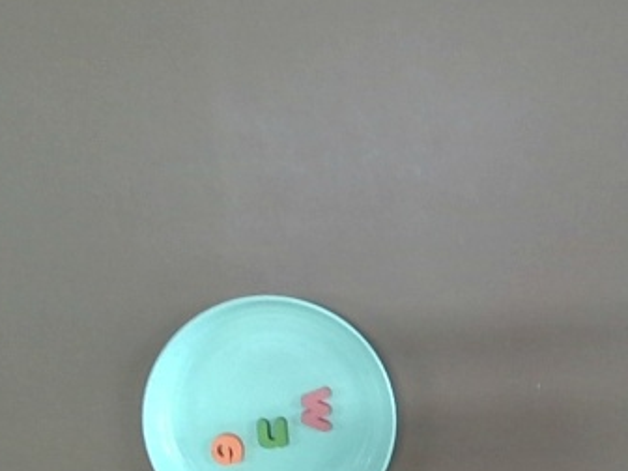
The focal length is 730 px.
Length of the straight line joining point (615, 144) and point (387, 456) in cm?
Straight line: 30.4 cm.
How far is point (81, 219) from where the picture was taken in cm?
60.4 cm.
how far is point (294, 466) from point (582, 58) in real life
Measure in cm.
About 39.7 cm.
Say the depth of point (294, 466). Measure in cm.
58.2 cm.
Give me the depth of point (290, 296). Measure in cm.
I'd say 58.6 cm.
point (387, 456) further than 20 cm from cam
yep
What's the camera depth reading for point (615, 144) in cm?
It's roughly 55.2 cm from the lens.
